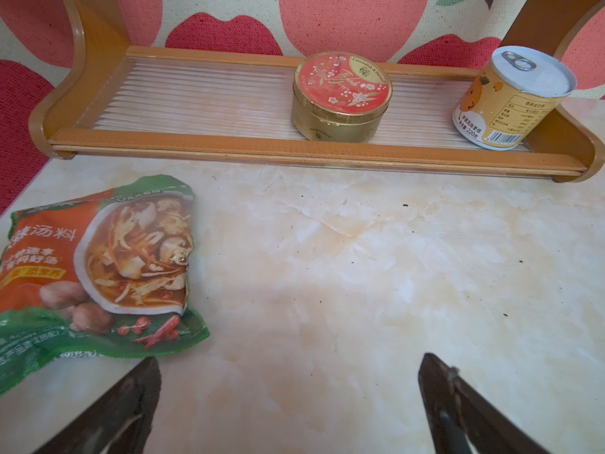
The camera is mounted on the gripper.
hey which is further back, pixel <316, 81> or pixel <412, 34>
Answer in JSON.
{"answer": "pixel <412, 34>"}

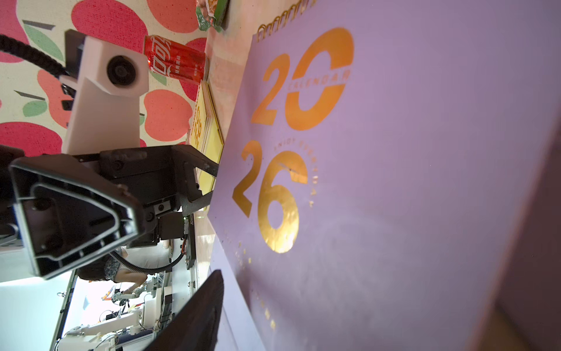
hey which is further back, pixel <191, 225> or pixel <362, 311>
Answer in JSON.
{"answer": "pixel <191, 225>"}

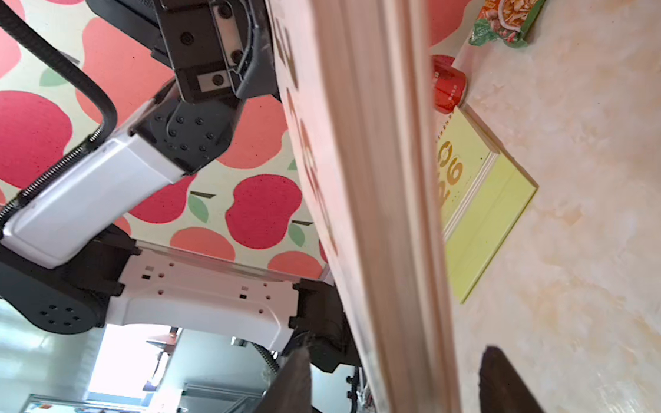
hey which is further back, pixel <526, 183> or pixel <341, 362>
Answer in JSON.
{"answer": "pixel <341, 362>"}

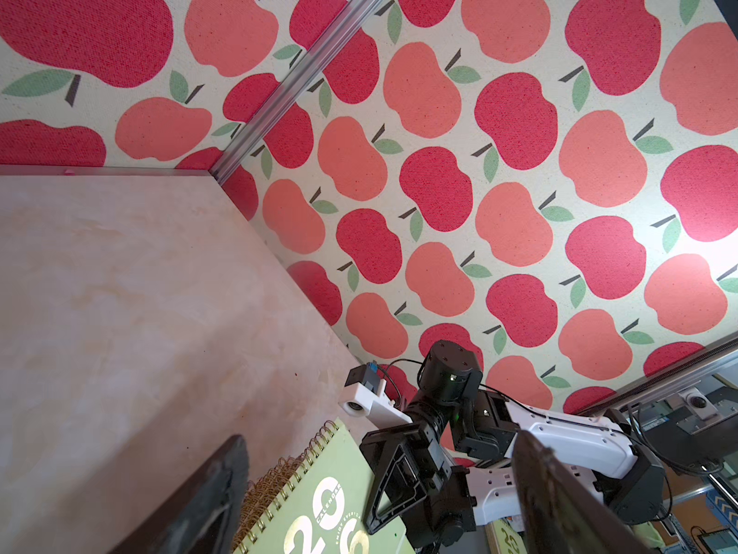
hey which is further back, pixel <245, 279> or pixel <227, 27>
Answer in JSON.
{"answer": "pixel <245, 279>"}

